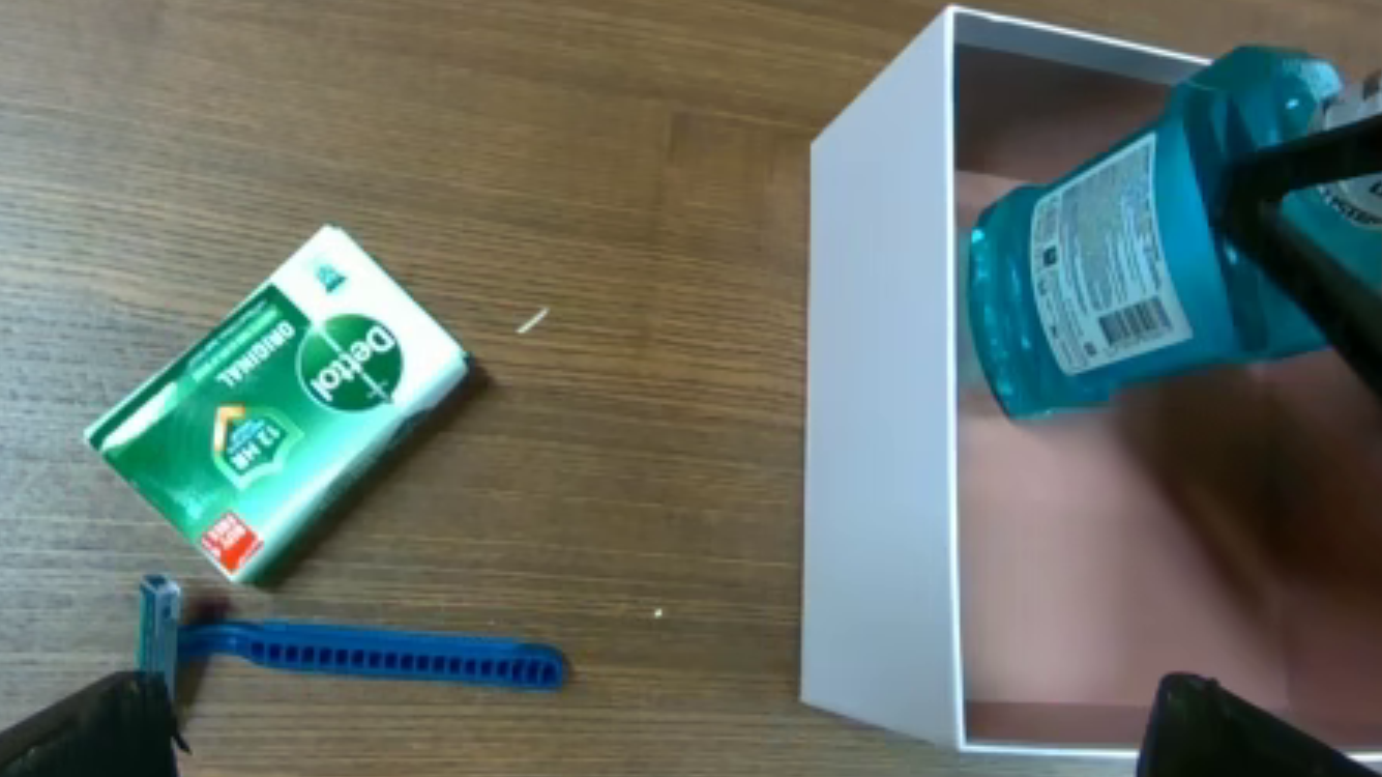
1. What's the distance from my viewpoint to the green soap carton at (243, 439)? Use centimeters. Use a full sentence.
In camera coordinates, the green soap carton at (243, 439) has a depth of 26 cm.
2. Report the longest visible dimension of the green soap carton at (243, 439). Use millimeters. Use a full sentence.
The true length of the green soap carton at (243, 439), not its pixel size, is 84 mm.
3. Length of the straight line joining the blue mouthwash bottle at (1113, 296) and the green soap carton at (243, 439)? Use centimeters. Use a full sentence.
Measured in 3D, the distance from the blue mouthwash bottle at (1113, 296) to the green soap carton at (243, 439) is 24 cm.
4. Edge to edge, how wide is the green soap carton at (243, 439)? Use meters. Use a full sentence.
A gripper closing on the green soap carton at (243, 439) needs an opening of about 0.05 m.
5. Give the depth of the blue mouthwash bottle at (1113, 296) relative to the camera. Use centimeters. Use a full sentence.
From the lens, the blue mouthwash bottle at (1113, 296) is about 28 cm away.
